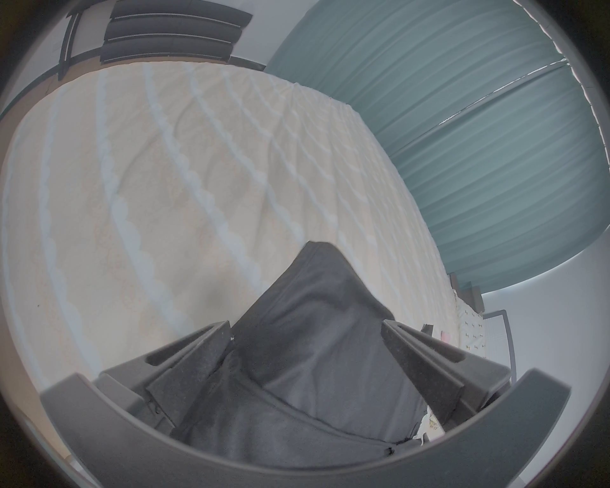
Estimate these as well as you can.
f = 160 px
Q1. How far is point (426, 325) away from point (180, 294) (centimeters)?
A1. That's roughly 58.9 cm.

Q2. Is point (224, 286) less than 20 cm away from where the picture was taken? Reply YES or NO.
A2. YES.

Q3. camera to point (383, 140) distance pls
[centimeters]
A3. Around 114.7 cm.

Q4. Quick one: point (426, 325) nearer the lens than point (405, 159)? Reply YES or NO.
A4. YES.

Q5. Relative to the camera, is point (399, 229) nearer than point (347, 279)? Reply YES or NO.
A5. NO.

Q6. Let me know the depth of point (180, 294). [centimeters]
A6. That's 11.0 cm.

